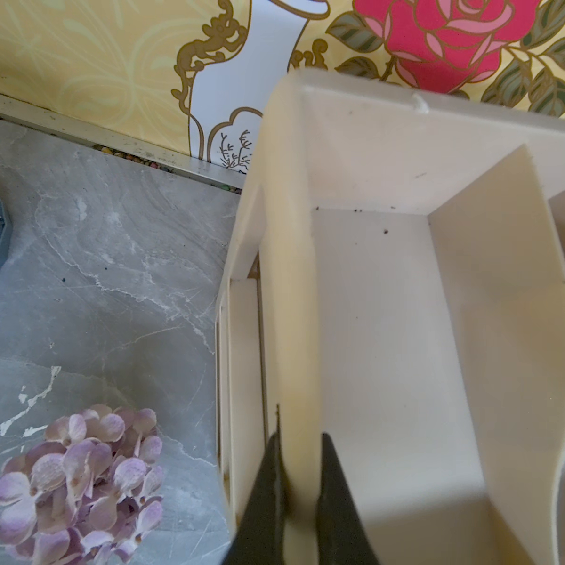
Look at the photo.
| the cream organizer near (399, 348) distance along gripper axis | 8 cm |
